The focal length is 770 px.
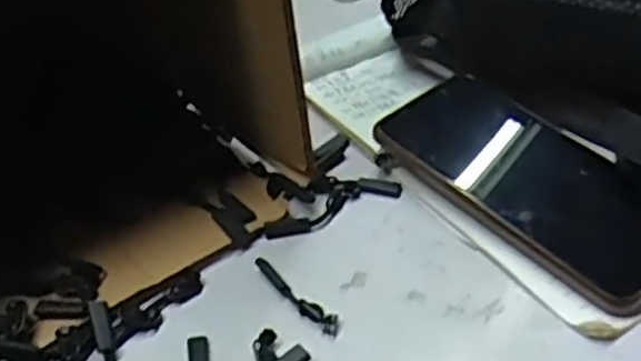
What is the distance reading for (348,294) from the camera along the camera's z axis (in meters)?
0.36

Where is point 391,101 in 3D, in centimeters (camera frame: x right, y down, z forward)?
(4.4, -4.9, 47.6)

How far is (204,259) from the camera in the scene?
383mm

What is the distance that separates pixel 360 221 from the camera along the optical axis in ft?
1.32

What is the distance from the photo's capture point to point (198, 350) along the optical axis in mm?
344

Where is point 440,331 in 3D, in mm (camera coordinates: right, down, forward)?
(54, 68, 345)

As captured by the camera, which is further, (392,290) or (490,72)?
(490,72)

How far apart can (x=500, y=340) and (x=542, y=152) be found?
0.11 metres

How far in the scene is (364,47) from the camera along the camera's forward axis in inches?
19.94

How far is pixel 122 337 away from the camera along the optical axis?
1.156 ft

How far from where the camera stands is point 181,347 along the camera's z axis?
1.142ft

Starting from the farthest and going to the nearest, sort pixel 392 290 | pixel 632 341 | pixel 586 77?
pixel 586 77, pixel 392 290, pixel 632 341

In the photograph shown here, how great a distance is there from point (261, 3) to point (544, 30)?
0.17 meters

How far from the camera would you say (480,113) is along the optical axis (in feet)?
1.41

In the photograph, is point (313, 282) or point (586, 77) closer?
point (313, 282)

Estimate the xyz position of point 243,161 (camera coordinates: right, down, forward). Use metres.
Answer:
(-0.044, -0.011, 0.441)

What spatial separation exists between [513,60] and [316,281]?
17.5 centimetres

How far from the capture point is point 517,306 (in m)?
0.35

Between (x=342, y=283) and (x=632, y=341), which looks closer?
(x=632, y=341)

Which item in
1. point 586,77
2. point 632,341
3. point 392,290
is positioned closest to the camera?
point 632,341

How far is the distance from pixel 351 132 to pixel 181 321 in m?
0.15

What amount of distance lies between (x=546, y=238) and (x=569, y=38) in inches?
4.91
